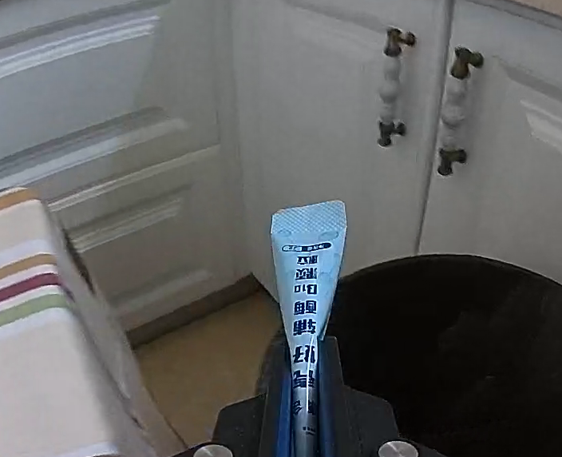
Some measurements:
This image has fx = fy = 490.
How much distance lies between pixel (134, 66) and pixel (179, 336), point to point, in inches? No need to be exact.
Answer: The distance is about 22 inches.
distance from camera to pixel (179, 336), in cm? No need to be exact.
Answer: The camera is 99 centimetres from pixel (179, 336).
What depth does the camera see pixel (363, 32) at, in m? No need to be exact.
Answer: It's about 0.47 metres away.
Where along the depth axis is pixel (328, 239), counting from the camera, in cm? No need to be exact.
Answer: Estimated at 14 centimetres.
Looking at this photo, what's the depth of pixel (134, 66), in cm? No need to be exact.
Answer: Pixel (134, 66) sits about 65 centimetres away.
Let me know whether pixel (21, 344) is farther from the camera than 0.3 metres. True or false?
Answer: False.
